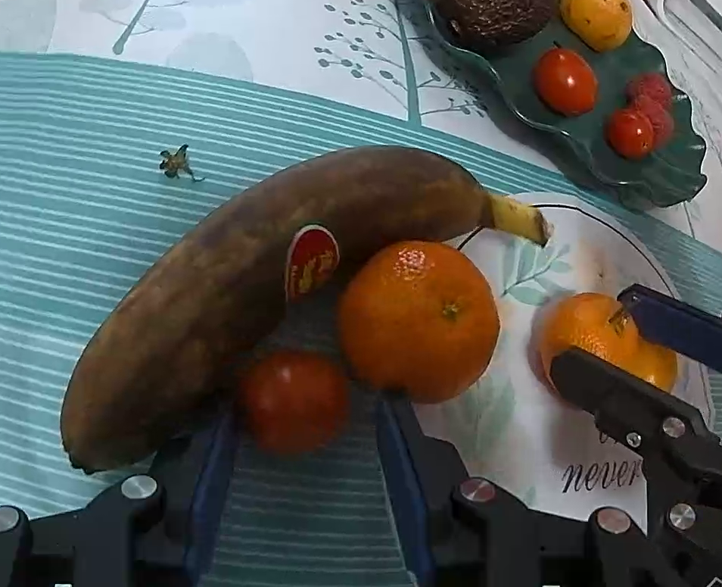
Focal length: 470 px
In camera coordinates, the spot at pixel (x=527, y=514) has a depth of 0.072 meters.
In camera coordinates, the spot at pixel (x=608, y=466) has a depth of 0.166 meters.
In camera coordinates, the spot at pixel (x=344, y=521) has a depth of 0.126 meters.
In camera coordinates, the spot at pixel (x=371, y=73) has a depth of 0.190 meters.
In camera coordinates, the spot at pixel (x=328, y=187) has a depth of 0.119 meters.
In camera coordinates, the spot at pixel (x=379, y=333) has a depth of 0.116 meters.
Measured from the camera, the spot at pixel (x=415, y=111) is 0.190 meters away.
